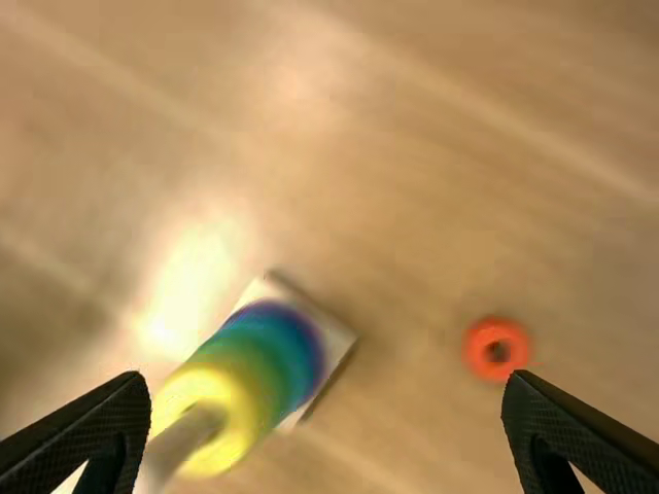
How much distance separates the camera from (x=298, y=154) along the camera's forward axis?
0.996ft

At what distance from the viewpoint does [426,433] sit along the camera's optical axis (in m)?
0.291

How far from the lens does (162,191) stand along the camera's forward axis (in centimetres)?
31.7

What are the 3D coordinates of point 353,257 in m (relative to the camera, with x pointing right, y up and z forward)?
(0.023, -0.007, 0.298)

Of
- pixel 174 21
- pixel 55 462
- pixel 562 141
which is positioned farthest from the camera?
pixel 174 21

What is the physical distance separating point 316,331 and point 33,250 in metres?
0.250

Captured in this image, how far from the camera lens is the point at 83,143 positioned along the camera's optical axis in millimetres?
325

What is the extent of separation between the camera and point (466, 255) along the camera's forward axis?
0.289 m

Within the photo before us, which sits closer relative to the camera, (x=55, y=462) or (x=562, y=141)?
(x=55, y=462)

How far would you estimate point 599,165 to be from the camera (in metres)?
0.278

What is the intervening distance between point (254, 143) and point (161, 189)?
84 mm

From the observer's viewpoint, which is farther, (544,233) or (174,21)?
(174,21)

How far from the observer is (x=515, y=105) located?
28.5cm

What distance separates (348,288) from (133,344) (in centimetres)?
17.8

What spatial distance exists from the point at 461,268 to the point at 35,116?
365 millimetres

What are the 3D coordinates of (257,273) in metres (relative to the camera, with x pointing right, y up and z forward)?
(-0.050, -0.019, 0.307)

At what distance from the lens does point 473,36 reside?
288 mm

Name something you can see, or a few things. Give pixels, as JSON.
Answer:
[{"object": "orange ring", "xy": [497, 329]}]
